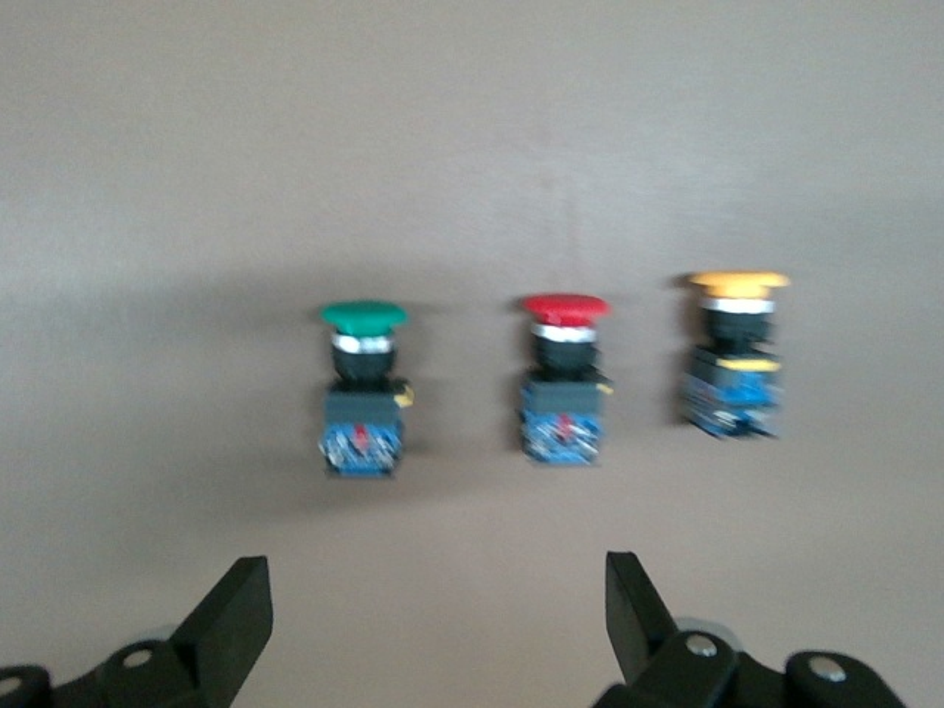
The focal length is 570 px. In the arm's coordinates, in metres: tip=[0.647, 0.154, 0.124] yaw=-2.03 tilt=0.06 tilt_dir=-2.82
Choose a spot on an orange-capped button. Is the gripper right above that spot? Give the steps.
Orange-capped button: at (735, 354)
Going straight down, the gripper lands at: (441, 435)
Error right in the image ≈ 0.136 m
Error up in the image ≈ 0.044 m
Image right, in the arm's axes = (cos(yaw), sin(yaw)) = (cos(-2.03), sin(-2.03)) = (-0.443, -0.896)
Image up, in the arm's axes = (-sin(yaw), cos(yaw)) = (0.896, -0.443)
Move = error right * image right + error up * image up = 0.136 * (-0.443, -0.896) + 0.044 * (0.896, -0.443) = (-0.021, -0.141) m
New position = tip + move = (0.647, 0.154) + (-0.021, -0.141) = (0.626, 0.013) m
Distance to move = sqrt((-0.021)^2 + (-0.141)^2) = 0.143 m
Lined up (within 0.02 m)? 0.143 >= 0.02, so no
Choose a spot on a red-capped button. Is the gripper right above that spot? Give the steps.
Red-capped button: at (564, 381)
Going straight down, the gripper lands at: (441, 435)
Error right in the image ≈ 0.056 m
Error up in the image ≈ 0.032 m
Image right, in the arm's axes = (cos(yaw), sin(yaw)) = (cos(-2.03), sin(-2.03)) = (-0.443, -0.896)
Image up, in the arm's axes = (-sin(yaw), cos(yaw)) = (0.896, -0.443)
Move = error right * image right + error up * image up = 0.056 * (-0.443, -0.896) + 0.032 * (0.896, -0.443) = (0.004, -0.064) m
New position = tip + move = (0.647, 0.154) + (0.004, -0.064) = (0.651, 0.090) m
Distance to move = sqrt(0.004^2 + (-0.064)^2) = 0.064 m
Lined up (within 0.02 m)? 0.064 >= 0.02, so no
